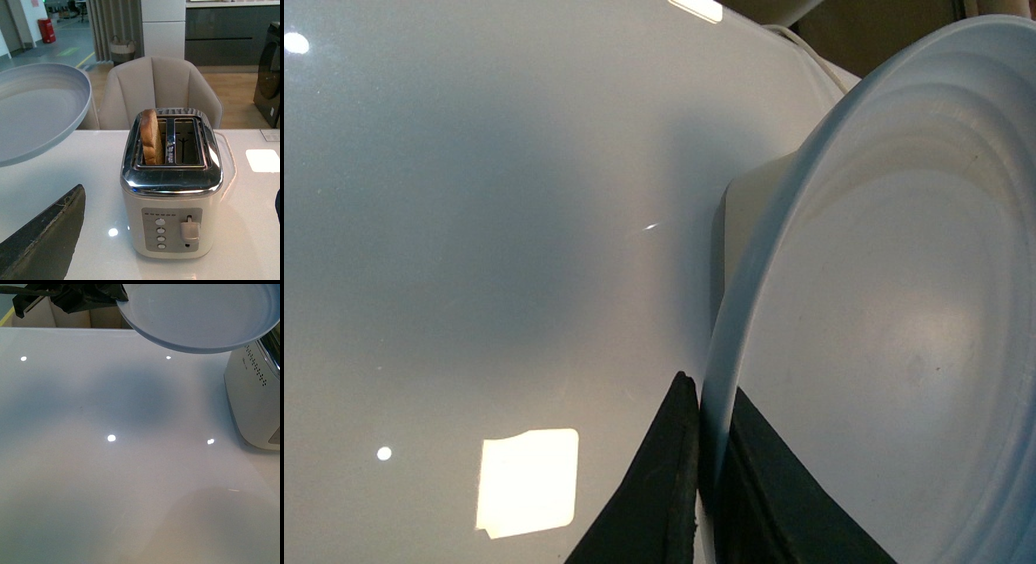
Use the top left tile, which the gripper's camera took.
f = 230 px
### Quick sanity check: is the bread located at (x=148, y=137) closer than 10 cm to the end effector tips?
no

